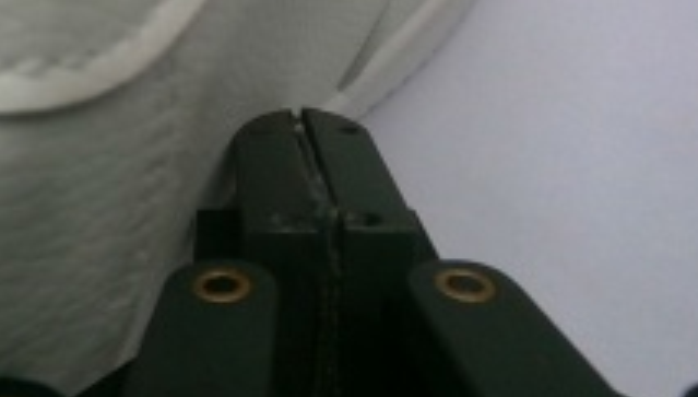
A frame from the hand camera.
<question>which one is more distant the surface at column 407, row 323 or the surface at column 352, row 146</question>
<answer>The surface at column 352, row 146.</answer>
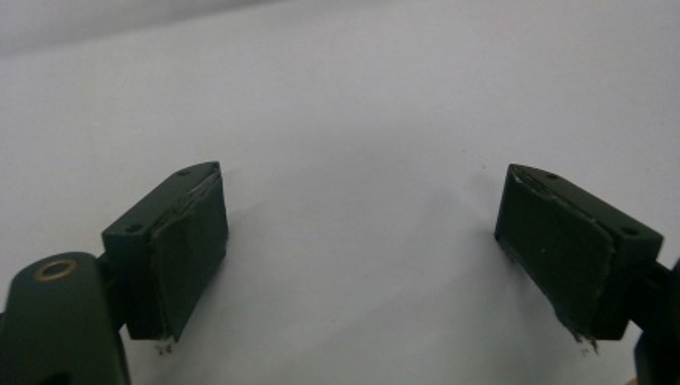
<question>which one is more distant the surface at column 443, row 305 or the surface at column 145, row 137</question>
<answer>The surface at column 145, row 137.</answer>
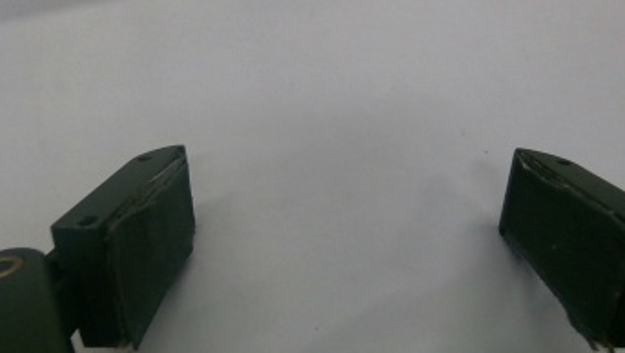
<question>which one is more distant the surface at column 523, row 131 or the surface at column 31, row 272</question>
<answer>The surface at column 523, row 131.</answer>
